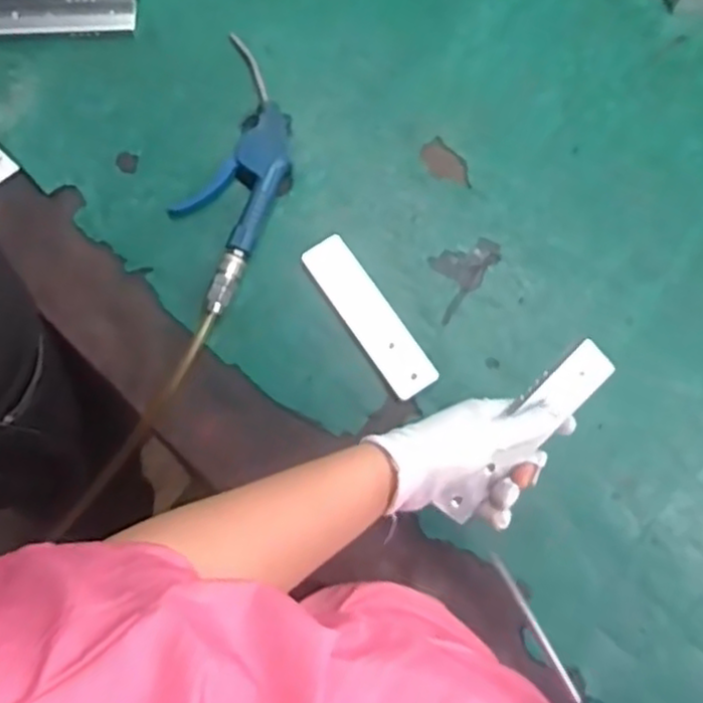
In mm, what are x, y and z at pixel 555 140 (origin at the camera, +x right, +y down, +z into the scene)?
(190, -197, 694)

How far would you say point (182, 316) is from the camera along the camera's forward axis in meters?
0.660

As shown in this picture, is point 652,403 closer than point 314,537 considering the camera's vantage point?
No

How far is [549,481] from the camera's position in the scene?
623mm

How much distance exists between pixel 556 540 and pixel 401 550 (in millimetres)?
129

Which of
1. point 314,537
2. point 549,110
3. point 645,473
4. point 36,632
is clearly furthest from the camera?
point 549,110

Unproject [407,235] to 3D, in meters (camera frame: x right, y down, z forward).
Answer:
(0.051, -0.105, 0.677)

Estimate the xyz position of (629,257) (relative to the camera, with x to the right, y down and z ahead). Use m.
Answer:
(0.249, -0.084, 0.666)

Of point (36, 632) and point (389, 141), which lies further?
point (389, 141)

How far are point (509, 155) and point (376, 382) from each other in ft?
0.823

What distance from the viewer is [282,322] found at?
654 mm

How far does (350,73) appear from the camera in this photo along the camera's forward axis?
72.4cm

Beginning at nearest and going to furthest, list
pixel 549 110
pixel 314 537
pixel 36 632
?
pixel 36 632
pixel 314 537
pixel 549 110

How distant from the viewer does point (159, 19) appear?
0.733 metres

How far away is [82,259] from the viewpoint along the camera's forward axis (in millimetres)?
668

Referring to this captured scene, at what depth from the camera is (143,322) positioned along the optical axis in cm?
65.7

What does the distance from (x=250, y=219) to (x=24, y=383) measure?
9.20 inches

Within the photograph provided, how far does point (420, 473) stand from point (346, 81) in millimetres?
415

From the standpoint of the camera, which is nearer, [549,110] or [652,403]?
[652,403]

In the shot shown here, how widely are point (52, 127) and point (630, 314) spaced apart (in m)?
0.555

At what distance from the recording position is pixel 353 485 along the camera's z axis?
0.475 metres

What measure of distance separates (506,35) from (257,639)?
25.16 inches

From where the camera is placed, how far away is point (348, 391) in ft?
2.084
